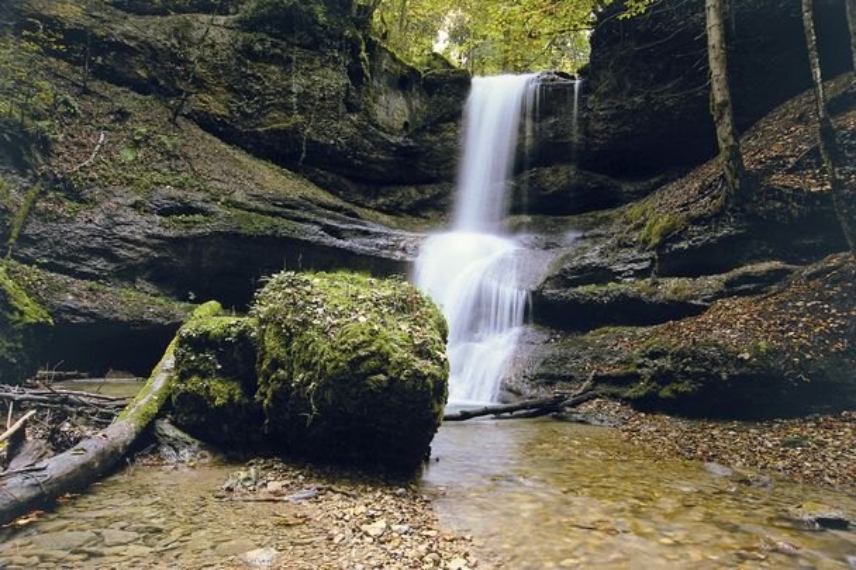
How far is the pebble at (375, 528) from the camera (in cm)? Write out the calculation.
Endpoints: (362, 531), (387, 523)
True size ≈ 20.5 cm
Apparent size = sqrt((387 - 362)^2 + (531 - 523)^2) = 26 px
Focal length ≈ 510 px
Distance from the camera = focal length * true size / apparent size = 510 * 20.5 / 26 = 402.1 cm
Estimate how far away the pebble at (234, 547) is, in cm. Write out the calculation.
Endpoints: (214, 551), (254, 543)
True size ≈ 29.3 cm
Apparent size = sqrt((254 - 214)^2 + (551 - 543)^2) = 41 px
Distance from the camera = focal length * true size / apparent size = 510 * 29.3 / 41 = 364.5 cm
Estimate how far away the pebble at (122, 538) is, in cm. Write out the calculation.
Endpoints: (101, 536), (139, 536)
True size ≈ 28.2 cm
Apparent size = 139 - 101 = 38 px
Distance from the camera = focal length * true size / apparent size = 510 * 28.2 / 38 = 378.5 cm
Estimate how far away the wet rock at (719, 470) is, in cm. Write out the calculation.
Endpoints: (703, 464), (732, 474)
True size ≈ 37.2 cm
Apparent size = sqrt((732 - 703)^2 + (474 - 464)^2) = 31 px
Distance from the camera = focal length * true size / apparent size = 510 * 37.2 / 31 = 612.0 cm
